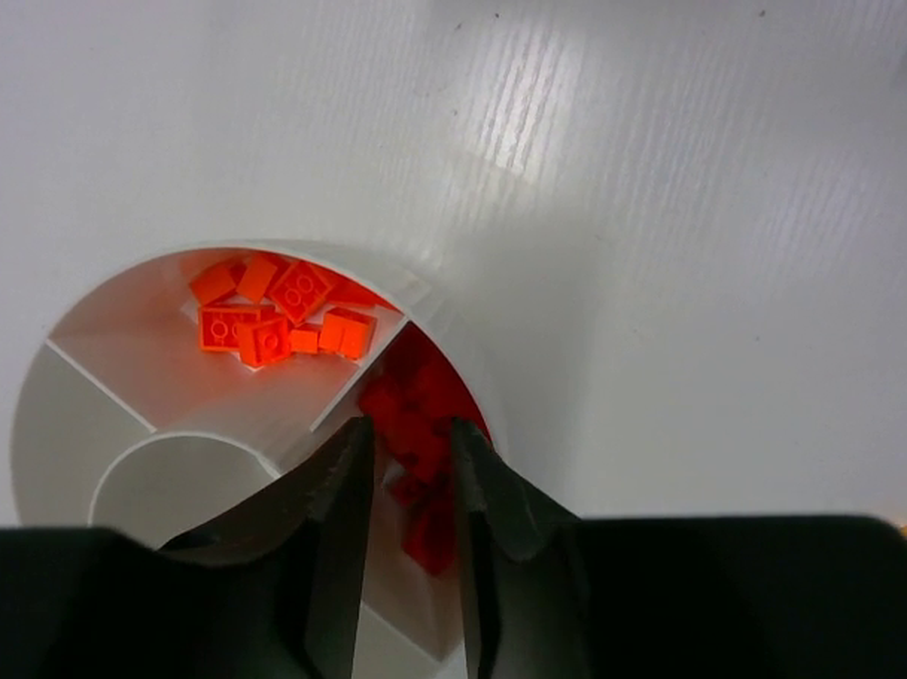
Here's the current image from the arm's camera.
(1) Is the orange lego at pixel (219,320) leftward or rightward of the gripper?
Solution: left
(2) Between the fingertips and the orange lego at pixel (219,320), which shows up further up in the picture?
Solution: the orange lego at pixel (219,320)
